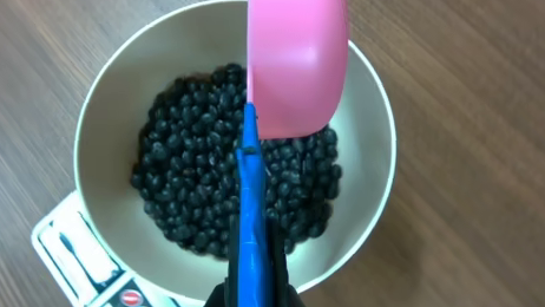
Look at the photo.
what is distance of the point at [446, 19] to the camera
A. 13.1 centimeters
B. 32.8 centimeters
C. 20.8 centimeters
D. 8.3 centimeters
B
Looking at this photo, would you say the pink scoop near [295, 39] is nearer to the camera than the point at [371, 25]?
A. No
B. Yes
B
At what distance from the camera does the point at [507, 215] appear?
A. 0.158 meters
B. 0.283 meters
B
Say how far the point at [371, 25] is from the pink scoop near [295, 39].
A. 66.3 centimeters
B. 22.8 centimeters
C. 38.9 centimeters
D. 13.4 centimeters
B
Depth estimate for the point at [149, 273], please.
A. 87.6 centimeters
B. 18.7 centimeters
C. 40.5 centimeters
B
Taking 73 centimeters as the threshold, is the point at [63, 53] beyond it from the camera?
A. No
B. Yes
A
